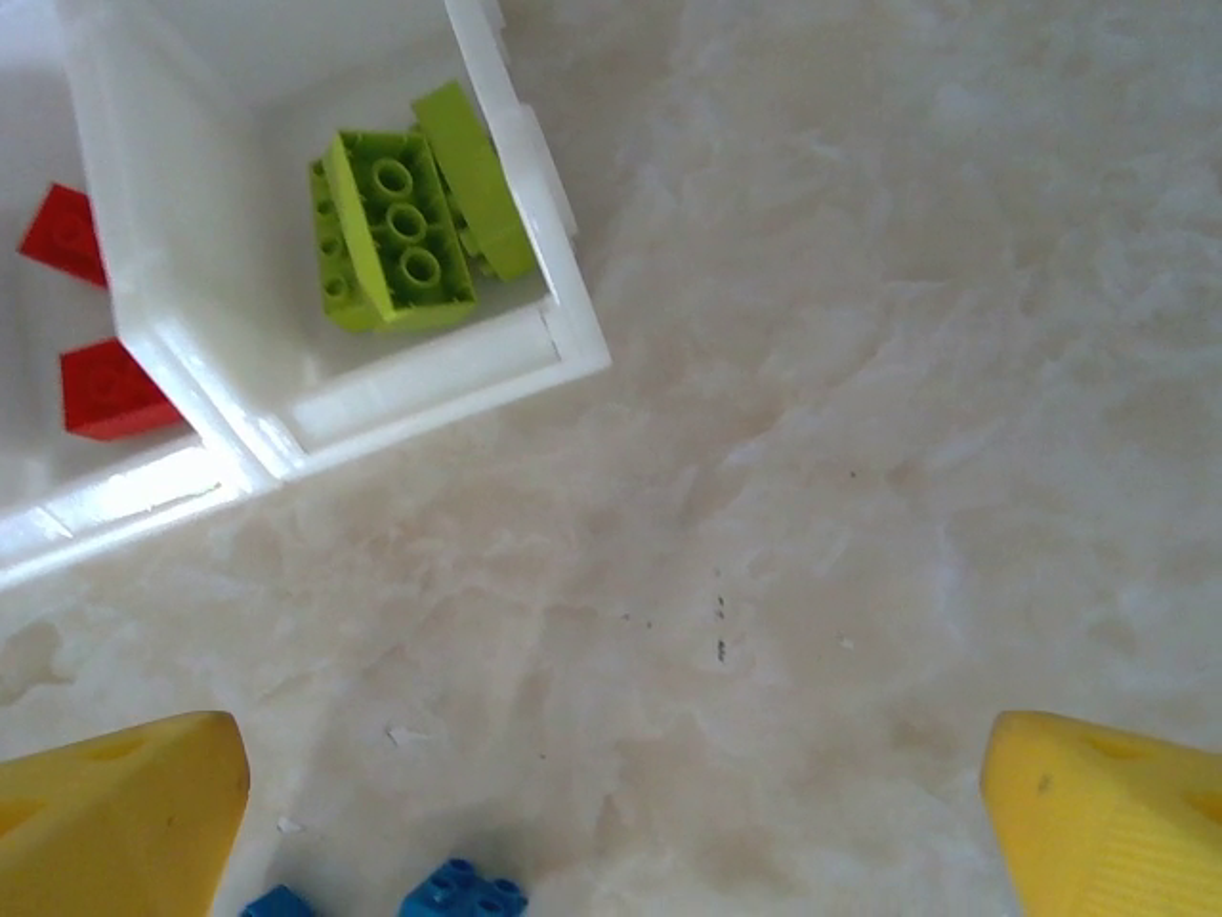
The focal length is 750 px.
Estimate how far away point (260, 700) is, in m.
0.27
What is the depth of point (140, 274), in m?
0.22
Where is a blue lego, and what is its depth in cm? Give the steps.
Position in the image: (455, 893)
Edges: (417, 887), (518, 887)
Span in pixels = 518 − 417 = 101 px
Actual span ≈ 3.3 cm
Distance from the camera = focal length × actual span / span in pixels = 750 × 3.3 / 101 = 24.5 cm
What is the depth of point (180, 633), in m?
0.28
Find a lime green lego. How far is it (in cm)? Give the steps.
Position in the image: (493, 237)
Edges: (439, 89), (509, 278)
Span in pixels = √((509 − 439)² + (278 − 89)²) = 202 px
Actual span ≈ 7.0 cm
Distance from the camera = focal length × actual span / span in pixels = 750 × 7.0 / 202 = 26.0 cm
